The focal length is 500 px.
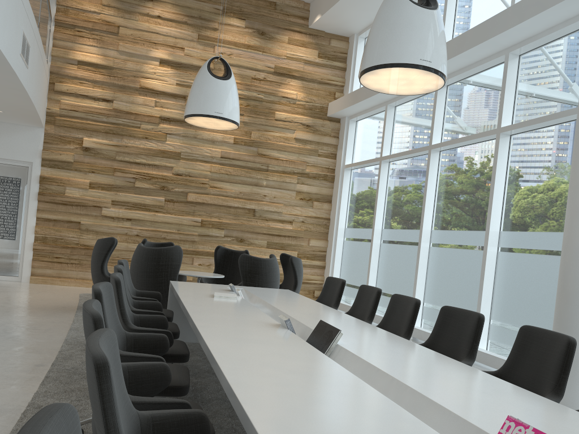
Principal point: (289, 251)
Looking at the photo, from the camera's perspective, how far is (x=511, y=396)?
235cm

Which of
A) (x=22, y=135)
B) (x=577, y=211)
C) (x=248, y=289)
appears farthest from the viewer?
(x=22, y=135)

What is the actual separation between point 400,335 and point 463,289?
348 cm

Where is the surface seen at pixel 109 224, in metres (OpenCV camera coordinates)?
(-3.70, -0.56, 10.32)

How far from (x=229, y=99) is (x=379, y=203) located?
3.71 metres

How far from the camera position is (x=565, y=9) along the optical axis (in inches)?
223

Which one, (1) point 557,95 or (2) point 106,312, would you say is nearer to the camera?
(2) point 106,312

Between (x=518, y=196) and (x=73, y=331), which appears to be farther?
(x=518, y=196)

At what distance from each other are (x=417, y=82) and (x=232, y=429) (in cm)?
374

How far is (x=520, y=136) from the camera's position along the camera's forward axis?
668 cm

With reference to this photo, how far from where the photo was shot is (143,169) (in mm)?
10458

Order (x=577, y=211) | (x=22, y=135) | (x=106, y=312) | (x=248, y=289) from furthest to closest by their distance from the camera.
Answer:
1. (x=22, y=135)
2. (x=248, y=289)
3. (x=577, y=211)
4. (x=106, y=312)

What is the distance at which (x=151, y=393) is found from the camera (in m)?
2.66

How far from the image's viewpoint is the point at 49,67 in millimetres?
9926

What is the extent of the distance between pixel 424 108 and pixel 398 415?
26.0 feet

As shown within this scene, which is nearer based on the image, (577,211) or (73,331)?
(577,211)

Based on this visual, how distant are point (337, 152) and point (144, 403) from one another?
32.7 ft

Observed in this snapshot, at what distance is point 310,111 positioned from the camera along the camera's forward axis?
11.3 metres

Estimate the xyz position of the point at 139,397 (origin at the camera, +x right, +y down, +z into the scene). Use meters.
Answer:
(-0.64, 0.62, 2.14)

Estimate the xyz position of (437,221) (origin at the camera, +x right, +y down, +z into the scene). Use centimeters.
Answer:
(244, -49, 823)

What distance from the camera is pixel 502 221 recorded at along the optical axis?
22.5 ft

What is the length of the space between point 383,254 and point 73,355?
248 inches

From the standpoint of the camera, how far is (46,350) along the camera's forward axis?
511 cm
